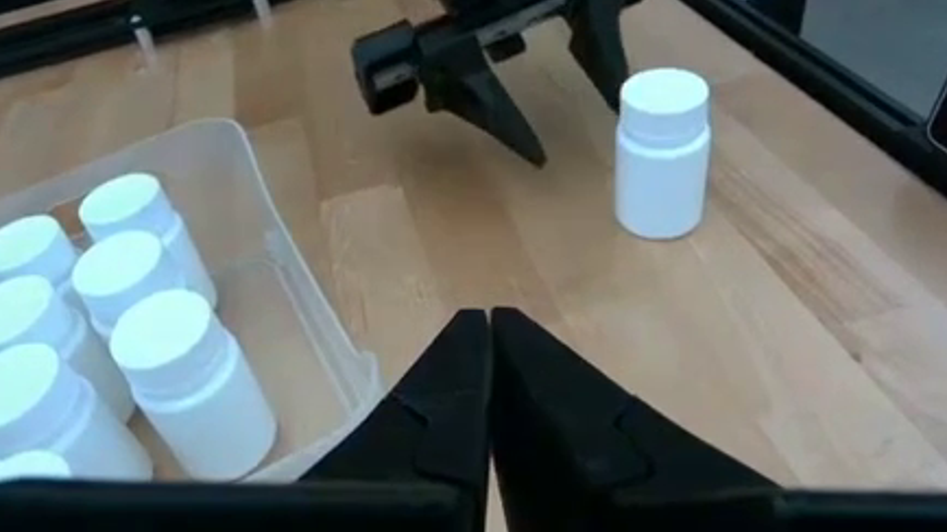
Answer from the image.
How much jaw opening does the bottle @ (666, 129) require?
To grasp the bottle @ (666, 129), the gripper must open about 0.038 m.

Tell me how far into the scene the bottle @ (666, 129) sits, measured from the camera.
The bottle @ (666, 129) has a depth from the camera of 0.294 m.

What does the bottle @ (666, 129) measure lengthwise?
The longest visible dimension of the bottle @ (666, 129) is 0.077 m.

